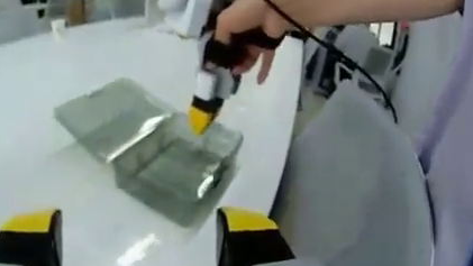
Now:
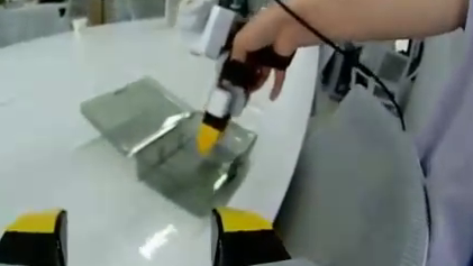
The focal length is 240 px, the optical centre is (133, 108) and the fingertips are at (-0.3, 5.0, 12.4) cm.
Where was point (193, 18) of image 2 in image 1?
out of view
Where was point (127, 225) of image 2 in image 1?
[110, 234]
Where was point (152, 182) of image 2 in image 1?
[132, 190]
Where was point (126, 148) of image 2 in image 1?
[103, 155]
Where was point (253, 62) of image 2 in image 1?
[238, 42]
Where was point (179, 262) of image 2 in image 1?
out of view
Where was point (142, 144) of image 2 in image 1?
[120, 149]
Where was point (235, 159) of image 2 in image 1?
[220, 163]
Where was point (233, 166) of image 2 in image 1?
[218, 170]
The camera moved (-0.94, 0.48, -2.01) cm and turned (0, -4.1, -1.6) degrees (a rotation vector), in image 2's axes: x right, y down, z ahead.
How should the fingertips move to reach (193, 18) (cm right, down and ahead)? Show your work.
Match in image 1: out of view, so can't triangulate
Depth ≈ 26.4 cm
Right of the camera ≈ 7.2 cm
Down from the camera ≈ -10.7 cm
From the fingertips = (right, down, depth) - fingertips = (7.2, -10.7, 26.4) - (-0.3, 5.0, 12.4) = (7.5, -15.7, 14.0) cm
If I closed now, would that point be between the fingertips? no
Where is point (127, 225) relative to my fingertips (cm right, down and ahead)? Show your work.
Match in image 1: (110, 234)
Lens distortion: too large to triangulate
Depth ≈ 26.1 cm
Right of the camera ≈ -0.6 cm
Down from the camera ≈ 14.0 cm
From the fingertips = (right, down, depth) - fingertips = (-0.6, 14.0, 26.1) - (-0.3, 5.0, 12.4) = (-0.3, 9.0, 13.7) cm
If I closed now, would that point be between the fingertips? no
